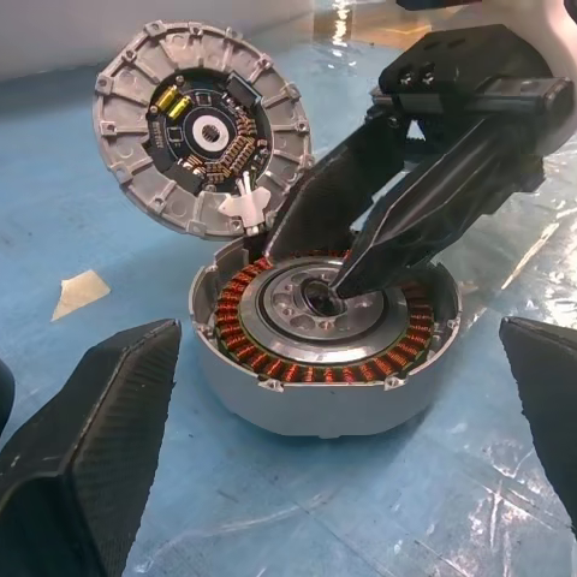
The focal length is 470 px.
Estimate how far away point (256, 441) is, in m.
0.165
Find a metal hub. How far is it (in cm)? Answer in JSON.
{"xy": [287, 313], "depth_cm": 16.3}
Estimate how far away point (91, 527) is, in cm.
6.2
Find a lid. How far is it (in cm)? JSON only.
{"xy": [202, 126], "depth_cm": 18.6}
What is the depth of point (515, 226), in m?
0.279
